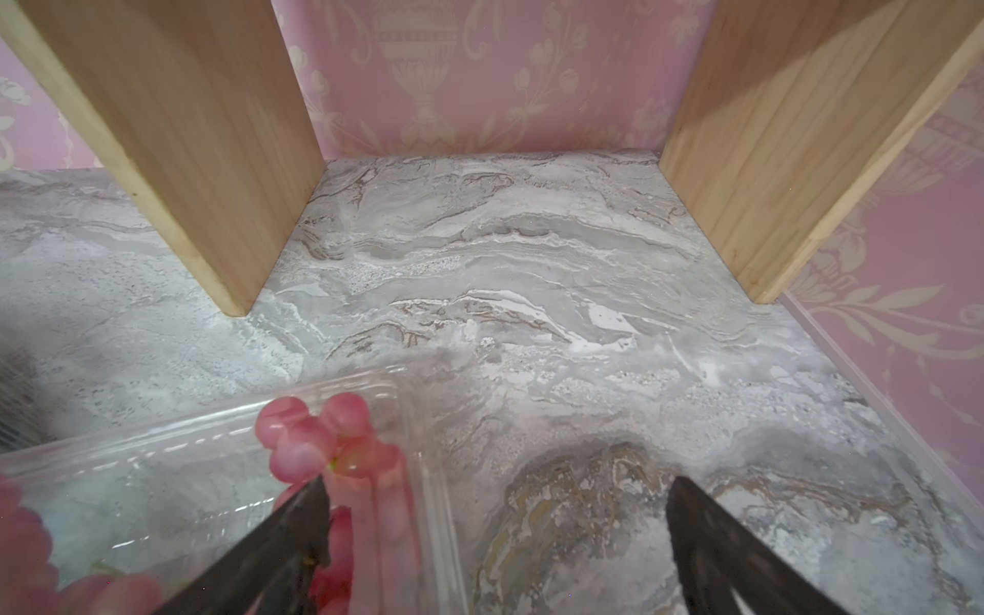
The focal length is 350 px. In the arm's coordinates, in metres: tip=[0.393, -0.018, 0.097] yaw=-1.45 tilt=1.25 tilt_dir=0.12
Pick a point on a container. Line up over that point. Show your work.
Container: at (145, 498)
Going straight down, the gripper lands at: (489, 567)
Error right in the image: about -0.170 m
Error up in the image: about 0.023 m
Image right, in the arm's axes = (cos(yaw), sin(yaw)) = (cos(-1.45), sin(-1.45)) = (0.121, -0.993)
Image up, in the arm's axes = (-sin(yaw), cos(yaw)) = (0.993, 0.121)
Move = error right * image right + error up * image up = -0.170 * (0.121, -0.993) + 0.023 * (0.993, 0.121) = (0.002, 0.172) m
Target = tip + move = (0.393, -0.018) + (0.002, 0.172) = (0.395, 0.154) m
Length of the move = sqrt(0.002^2 + 0.172^2) = 0.172 m
Lined up before the move (within 0.02 m)? 0.172 >= 0.02, so no
